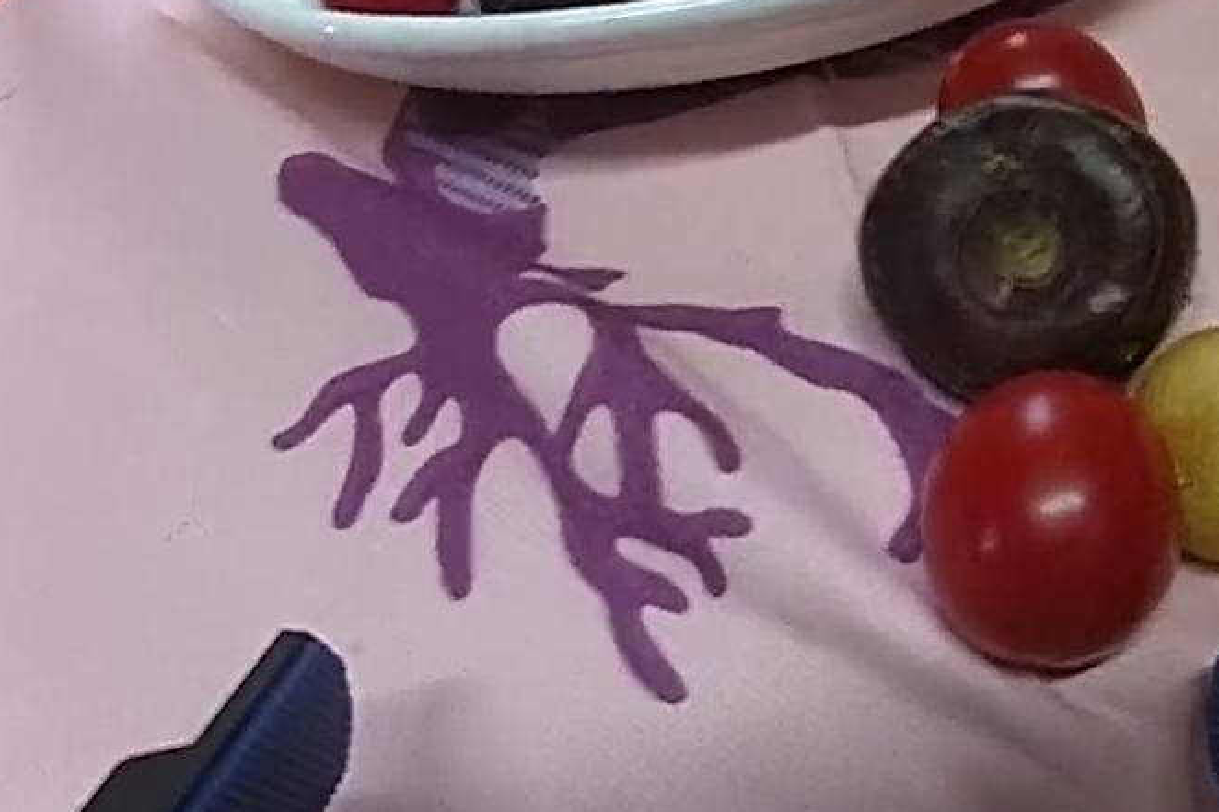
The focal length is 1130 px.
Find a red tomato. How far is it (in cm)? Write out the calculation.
Position in the image: (1048, 516)
Edge pixels: (1048, 372), (1048, 674)
Span in the image = 674 - 372 = 302 px
Actual span ≈ 3.3 cm
Distance = focal length · actual span / span in the image = 1130 · 3.3 / 302 = 12.3 cm
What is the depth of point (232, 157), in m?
0.20
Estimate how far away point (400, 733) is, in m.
0.13
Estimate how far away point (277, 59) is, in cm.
22.4
